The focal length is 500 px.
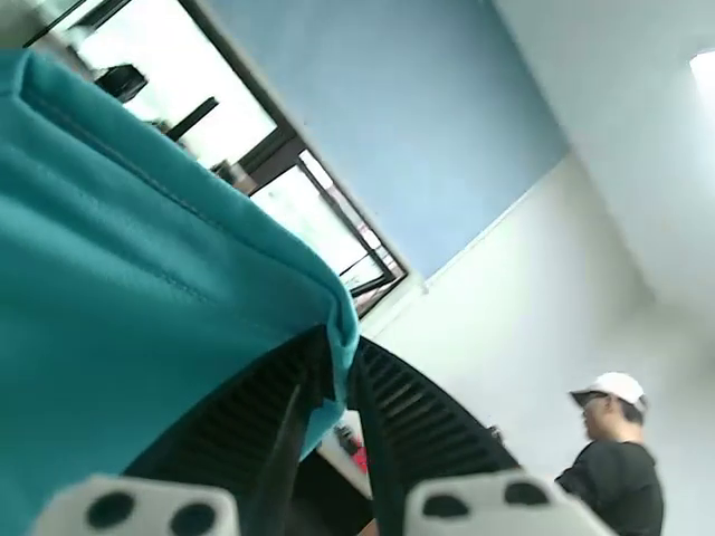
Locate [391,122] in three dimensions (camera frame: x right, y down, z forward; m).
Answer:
(0.117, -0.750, 2.584)

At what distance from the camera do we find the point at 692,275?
288.5 centimetres

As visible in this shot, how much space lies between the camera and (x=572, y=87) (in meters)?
2.608

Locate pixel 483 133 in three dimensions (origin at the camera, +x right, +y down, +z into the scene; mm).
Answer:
(619, -731, 2728)

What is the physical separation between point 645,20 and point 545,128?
80.9 cm

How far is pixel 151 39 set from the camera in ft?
7.759

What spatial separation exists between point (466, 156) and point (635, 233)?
1164 mm

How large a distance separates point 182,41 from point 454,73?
134.3 cm

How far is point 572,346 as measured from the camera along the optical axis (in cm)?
319.2

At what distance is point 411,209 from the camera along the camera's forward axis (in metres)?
2.712

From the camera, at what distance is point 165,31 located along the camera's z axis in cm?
237.4

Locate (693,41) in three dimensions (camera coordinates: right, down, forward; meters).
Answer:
(1.273, -0.889, 1.969)

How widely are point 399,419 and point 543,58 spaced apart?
289.2 cm

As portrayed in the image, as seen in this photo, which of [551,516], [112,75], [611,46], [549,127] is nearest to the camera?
[551,516]

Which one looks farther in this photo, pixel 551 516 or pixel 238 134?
pixel 238 134

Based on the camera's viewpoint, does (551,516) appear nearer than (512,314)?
Yes

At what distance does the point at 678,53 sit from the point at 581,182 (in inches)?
38.82

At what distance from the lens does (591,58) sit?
94.33 inches

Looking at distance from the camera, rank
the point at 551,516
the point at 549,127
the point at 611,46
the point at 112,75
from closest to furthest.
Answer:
1. the point at 551,516
2. the point at 112,75
3. the point at 611,46
4. the point at 549,127

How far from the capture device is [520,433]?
10.522 feet

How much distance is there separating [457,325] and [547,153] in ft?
3.626

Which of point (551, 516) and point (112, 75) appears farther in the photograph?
point (112, 75)

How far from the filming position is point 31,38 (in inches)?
87.68
